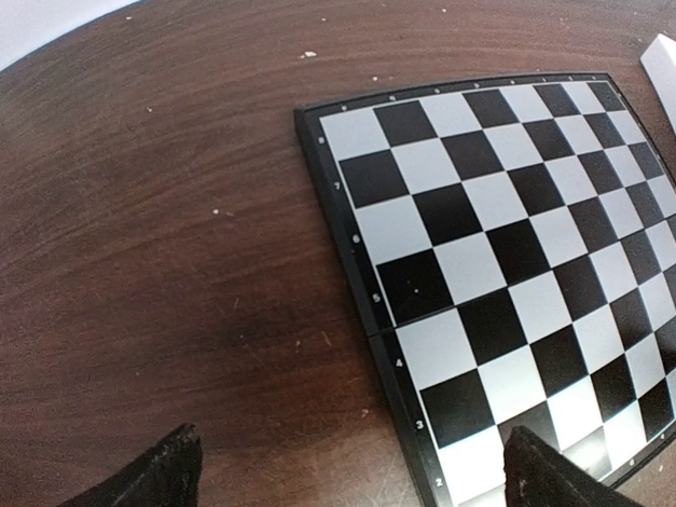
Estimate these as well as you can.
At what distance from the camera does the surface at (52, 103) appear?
245 millimeters.

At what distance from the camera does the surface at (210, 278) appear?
194 millimeters.

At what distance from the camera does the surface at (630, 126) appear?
216 millimeters.

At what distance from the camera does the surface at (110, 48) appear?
264 millimeters.

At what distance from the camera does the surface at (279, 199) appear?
209 millimeters.

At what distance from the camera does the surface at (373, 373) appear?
178 millimeters.

